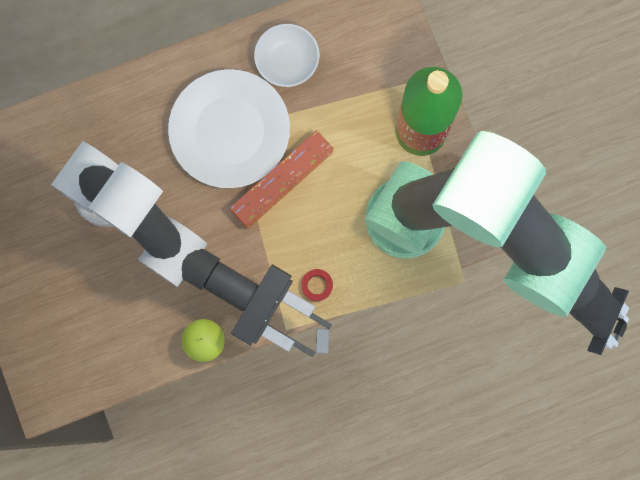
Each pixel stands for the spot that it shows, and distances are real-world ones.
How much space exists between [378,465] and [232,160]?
3.430ft

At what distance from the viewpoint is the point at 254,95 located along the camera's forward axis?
2.115 meters

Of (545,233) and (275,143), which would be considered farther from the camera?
(275,143)

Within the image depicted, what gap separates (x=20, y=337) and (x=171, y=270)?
318 millimetres

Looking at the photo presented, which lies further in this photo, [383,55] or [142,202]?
[383,55]

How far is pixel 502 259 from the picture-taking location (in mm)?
2939

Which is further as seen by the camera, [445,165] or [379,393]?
[379,393]

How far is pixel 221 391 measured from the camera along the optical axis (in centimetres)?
289.5

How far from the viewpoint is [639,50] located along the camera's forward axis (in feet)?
9.885

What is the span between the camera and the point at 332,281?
2.059 meters

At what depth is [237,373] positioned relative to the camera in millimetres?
2901

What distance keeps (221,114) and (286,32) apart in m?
0.179

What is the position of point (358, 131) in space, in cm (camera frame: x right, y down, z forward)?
(6.5, -18.4, 211.6)

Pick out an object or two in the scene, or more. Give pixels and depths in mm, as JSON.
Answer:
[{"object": "bowl", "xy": [286, 55], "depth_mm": 2132}, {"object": "box", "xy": [282, 179], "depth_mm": 2067}]

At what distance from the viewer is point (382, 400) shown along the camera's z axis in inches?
113.83

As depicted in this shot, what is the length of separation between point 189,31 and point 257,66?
0.507m

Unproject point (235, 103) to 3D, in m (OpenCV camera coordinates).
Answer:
(-0.144, -0.232, 2.119)

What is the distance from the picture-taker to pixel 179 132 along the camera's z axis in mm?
2101
